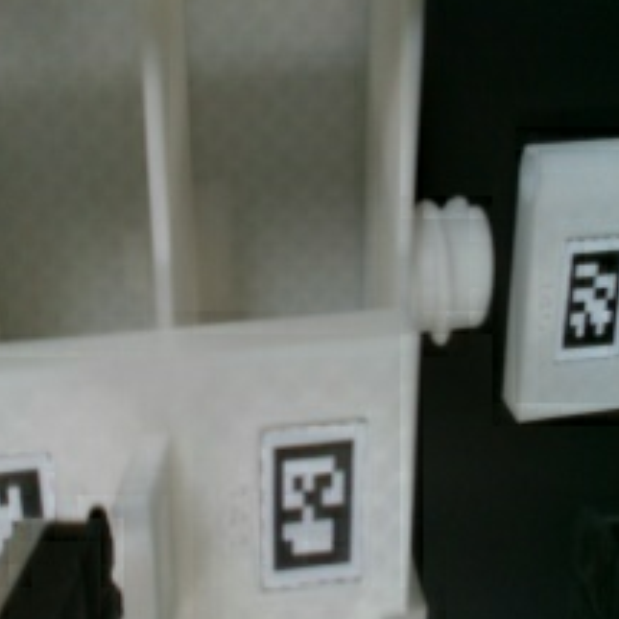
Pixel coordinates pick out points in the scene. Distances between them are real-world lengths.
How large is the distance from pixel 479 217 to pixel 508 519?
9.1 centimetres

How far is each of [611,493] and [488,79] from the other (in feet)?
0.376

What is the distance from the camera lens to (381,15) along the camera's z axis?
146 mm

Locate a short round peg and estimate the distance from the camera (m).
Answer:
(447,269), 0.130 m

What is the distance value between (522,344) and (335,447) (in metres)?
0.080

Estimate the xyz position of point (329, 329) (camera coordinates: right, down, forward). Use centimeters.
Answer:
(0.5, 0.3, 12.2)

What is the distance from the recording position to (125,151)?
5.99 inches

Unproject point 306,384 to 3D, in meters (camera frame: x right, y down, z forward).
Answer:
(-0.001, 0.011, 0.121)

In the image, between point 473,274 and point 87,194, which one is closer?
point 473,274

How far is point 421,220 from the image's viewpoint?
0.438 feet

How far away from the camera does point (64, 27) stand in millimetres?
144

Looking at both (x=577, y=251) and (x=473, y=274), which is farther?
(x=577, y=251)

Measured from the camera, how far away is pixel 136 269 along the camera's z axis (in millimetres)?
159

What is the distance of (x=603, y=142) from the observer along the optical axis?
15.7cm

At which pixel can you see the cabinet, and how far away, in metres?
[246, 364], 0.119 metres

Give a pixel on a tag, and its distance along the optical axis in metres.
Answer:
(312, 508), 0.127 metres

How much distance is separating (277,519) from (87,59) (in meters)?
0.101

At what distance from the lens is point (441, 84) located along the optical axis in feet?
0.513

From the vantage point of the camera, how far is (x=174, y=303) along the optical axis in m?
0.130

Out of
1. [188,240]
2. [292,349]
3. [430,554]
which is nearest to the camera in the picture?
[292,349]
